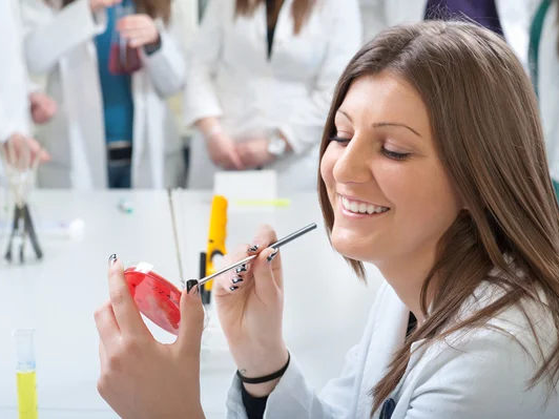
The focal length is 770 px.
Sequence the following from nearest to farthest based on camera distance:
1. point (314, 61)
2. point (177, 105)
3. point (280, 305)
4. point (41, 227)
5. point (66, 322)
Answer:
point (280, 305) < point (66, 322) < point (41, 227) < point (314, 61) < point (177, 105)

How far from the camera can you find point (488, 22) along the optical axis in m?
2.83

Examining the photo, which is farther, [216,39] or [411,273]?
[216,39]

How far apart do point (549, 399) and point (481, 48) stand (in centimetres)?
41

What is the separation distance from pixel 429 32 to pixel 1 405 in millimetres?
804

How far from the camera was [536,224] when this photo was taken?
90 centimetres

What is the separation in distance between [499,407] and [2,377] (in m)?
0.80

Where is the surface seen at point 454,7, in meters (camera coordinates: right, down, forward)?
(0.60, -0.70, 2.67)

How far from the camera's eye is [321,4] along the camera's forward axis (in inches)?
111

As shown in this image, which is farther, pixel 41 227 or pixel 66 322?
pixel 41 227

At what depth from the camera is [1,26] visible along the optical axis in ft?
9.03

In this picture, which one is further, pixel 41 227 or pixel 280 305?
pixel 41 227

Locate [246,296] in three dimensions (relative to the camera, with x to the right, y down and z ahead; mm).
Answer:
(-47, 124, 1103)

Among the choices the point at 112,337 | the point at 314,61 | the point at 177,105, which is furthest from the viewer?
the point at 177,105

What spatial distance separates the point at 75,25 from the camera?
3.00 meters

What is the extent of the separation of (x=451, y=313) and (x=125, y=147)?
102 inches

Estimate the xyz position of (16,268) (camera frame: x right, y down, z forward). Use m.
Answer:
(-0.61, 0.14, 1.79)

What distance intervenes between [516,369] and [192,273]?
39.0 inches

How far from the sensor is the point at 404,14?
2872 millimetres

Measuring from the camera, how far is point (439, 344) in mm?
851

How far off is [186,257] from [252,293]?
745 mm

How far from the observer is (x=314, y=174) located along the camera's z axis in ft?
9.38

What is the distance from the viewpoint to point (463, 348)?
0.82 meters
